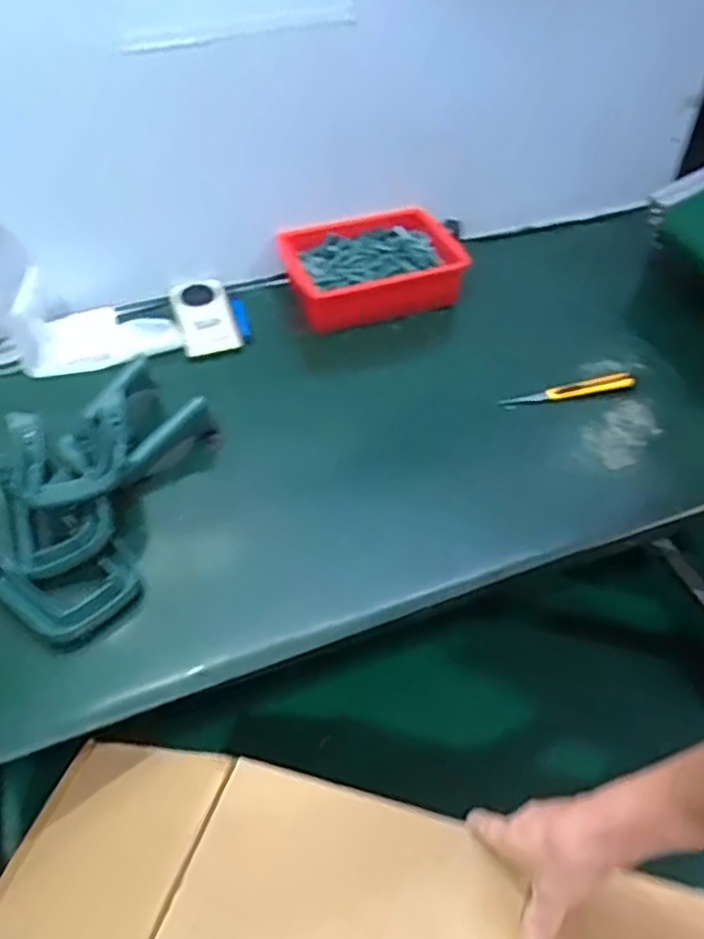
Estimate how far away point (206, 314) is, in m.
0.995
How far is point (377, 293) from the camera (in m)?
1.014
